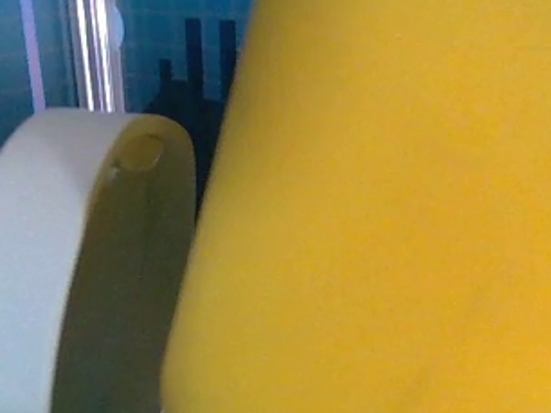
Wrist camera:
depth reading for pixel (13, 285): 4.5 cm
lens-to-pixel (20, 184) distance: 4.7 cm
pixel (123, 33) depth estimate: 82.8 cm
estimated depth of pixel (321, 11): 3.2 cm
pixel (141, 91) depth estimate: 83.8 cm
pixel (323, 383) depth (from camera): 3.5 cm
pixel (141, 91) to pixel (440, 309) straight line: 83.4 cm
